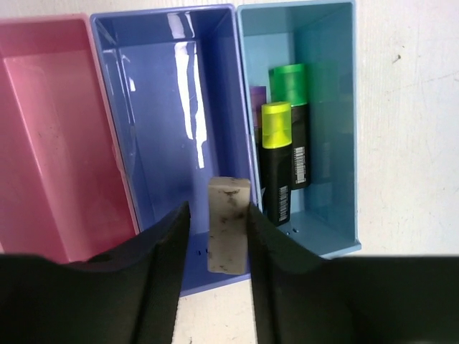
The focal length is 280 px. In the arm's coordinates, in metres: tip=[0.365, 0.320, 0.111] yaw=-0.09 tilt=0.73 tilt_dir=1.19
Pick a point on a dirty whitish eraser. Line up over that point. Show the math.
Dirty whitish eraser: pixel (228, 193)
Going straight down, the gripper lands at: (217, 207)
Error right in the picture ≈ 0.003 m
Error up in the picture ≈ 0.010 m
Picture right, in the arm's axes = (cos(yaw), sin(yaw)) = (cos(-0.09), sin(-0.09)) = (0.996, -0.090)
Picture up, in the arm's axes = (-sin(yaw), cos(yaw)) = (0.090, 0.996)
Move = error right × picture right + error up × picture up = 0.003 × (0.996, -0.090) + 0.010 × (0.090, 0.996) = (0.004, 0.010) m
New position = tip + move = (0.365, 0.320) + (0.004, 0.010) = (0.369, 0.330) m
Distance to move = √(0.004² + 0.010²) = 0.011 m
Lined up already (within 0.02 m)? 0.011 < 0.02, so yes
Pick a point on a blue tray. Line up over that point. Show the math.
Blue tray: pixel (169, 60)
Going straight down, the gripper lands at: (217, 207)
Error right in the picture ≈ -0.019 m
Error up in the picture ≈ 0.090 m
Picture right, in the arm's axes = (cos(yaw), sin(yaw)) = (cos(-0.09), sin(-0.09)) = (0.996, -0.090)
Picture up, in the arm's axes = (-sin(yaw), cos(yaw)) = (0.090, 0.996)
Move = error right × picture right + error up × picture up = -0.019 × (0.996, -0.090) + 0.090 × (0.090, 0.996) = (-0.011, 0.091) m
New position = tip + move = (0.365, 0.320) + (-0.011, 0.091) = (0.354, 0.411) m
Distance to move = √((-0.011)² + 0.091²) = 0.092 m
Lined up already (within 0.02 m)? 0.092 ≥ 0.02, so no
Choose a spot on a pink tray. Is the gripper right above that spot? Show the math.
Pink tray: pixel (66, 208)
Going straight down, the gripper lands at: (217, 207)
Error right in the picture ≈ -0.101 m
Error up in the picture ≈ -0.023 m
Picture right, in the arm's axes = (cos(yaw), sin(yaw)) = (cos(-0.09), sin(-0.09)) = (0.996, -0.090)
Picture up, in the arm's axes = (-sin(yaw), cos(yaw)) = (0.090, 0.996)
Move = error right × picture right + error up × picture up = -0.101 × (0.996, -0.090) + (-0.023) × (0.090, 0.996) = (-0.103, -0.014) m
New position = tip + move = (0.365, 0.320) + (-0.103, -0.014) = (0.262, 0.306) m
Distance to move = √((-0.103)² + (-0.014)²) = 0.104 m
Lined up (within 0.02 m)? 0.104 ≥ 0.02, so no
